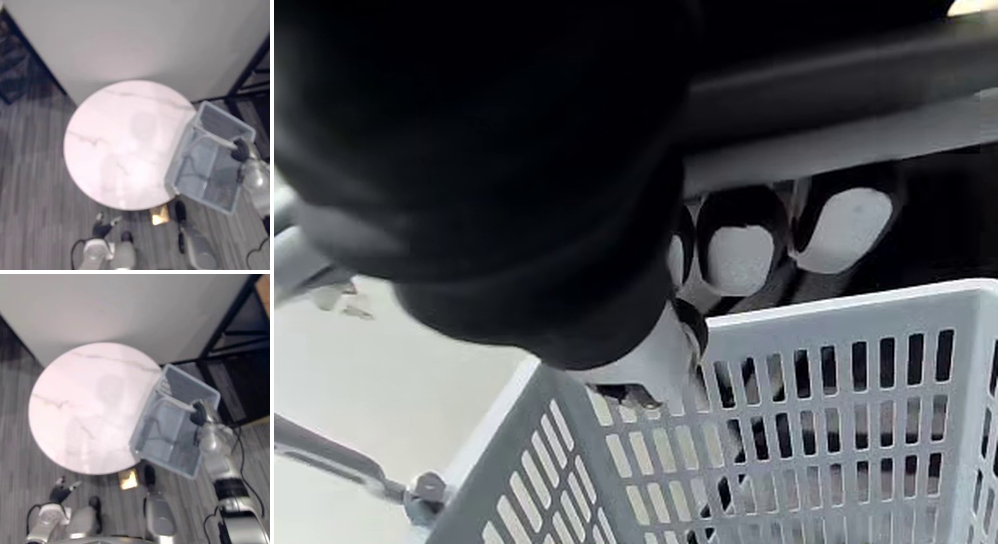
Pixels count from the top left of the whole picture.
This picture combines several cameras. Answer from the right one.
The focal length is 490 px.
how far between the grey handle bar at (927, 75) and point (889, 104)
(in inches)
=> ~0.4 inches
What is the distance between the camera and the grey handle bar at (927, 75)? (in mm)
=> Looks like 90 millimetres.
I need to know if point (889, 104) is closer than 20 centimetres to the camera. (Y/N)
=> Y.
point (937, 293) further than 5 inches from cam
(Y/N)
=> Y.
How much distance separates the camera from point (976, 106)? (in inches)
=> It's roughly 3.9 inches from the lens.
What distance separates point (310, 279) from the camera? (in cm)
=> Its depth is about 12.5 centimetres.
